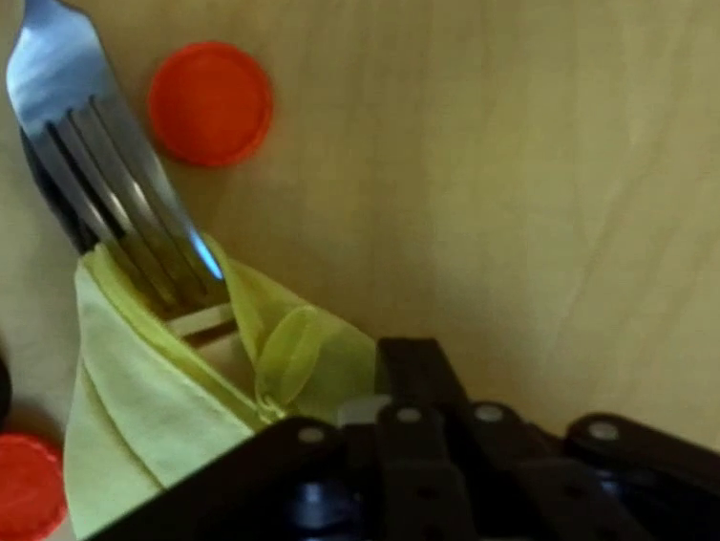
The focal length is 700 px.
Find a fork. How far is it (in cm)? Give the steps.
Pixel: (80, 125)
Edges: (42, 165), (134, 117)
Size in pixels = √((134 − 42)² + (165 − 117)²) = 104 px
Physical size ≈ 2.4 cm
Depth = focal length × physical size / size in pixels = 700 × 2.4 / 104 = 16.2 cm
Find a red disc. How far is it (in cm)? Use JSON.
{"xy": [9, 474], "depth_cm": 19.2}
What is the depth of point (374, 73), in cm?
18.1
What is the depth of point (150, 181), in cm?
16.4
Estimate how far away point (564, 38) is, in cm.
17.7
